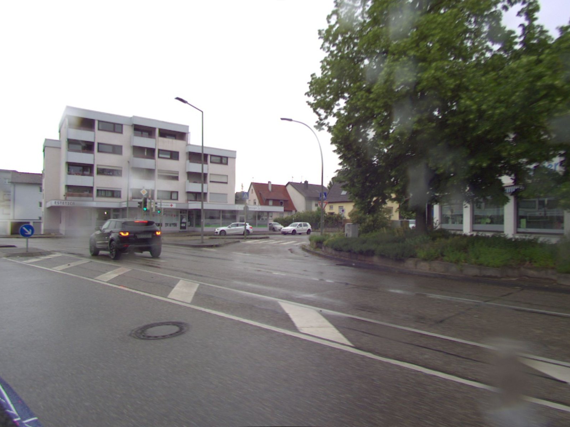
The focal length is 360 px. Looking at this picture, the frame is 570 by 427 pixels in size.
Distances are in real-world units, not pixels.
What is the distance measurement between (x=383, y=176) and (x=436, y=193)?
4676 millimetres

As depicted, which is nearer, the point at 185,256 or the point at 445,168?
the point at 445,168

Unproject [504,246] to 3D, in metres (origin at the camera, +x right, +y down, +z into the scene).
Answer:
(6.82, 1.01, 11.10)

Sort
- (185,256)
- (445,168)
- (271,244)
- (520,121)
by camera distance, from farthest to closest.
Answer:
(271,244) → (185,256) → (445,168) → (520,121)

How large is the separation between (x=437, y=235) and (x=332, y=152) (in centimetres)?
603

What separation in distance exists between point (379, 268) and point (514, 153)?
5.30 meters

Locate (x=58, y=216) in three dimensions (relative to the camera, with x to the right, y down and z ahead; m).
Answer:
(-30.87, 0.46, 48.21)

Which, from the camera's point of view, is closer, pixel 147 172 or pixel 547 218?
pixel 547 218

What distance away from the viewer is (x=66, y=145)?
143 feet

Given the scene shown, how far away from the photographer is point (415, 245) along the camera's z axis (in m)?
12.9

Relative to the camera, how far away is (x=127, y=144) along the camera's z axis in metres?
46.9

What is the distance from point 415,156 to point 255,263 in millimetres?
7313

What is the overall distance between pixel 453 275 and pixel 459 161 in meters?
3.35

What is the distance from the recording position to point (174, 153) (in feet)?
163

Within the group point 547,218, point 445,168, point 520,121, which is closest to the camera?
point 520,121

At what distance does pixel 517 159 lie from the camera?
9731 mm

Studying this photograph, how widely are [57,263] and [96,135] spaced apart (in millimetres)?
37018

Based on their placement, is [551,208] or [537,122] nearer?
[537,122]

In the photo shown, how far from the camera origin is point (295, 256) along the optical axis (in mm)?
17014

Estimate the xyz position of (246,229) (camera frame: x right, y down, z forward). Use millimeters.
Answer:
(-4373, 1784, 40192)

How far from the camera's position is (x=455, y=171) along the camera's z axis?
1141 centimetres

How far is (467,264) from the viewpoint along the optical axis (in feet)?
34.4

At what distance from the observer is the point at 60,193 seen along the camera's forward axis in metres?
48.2
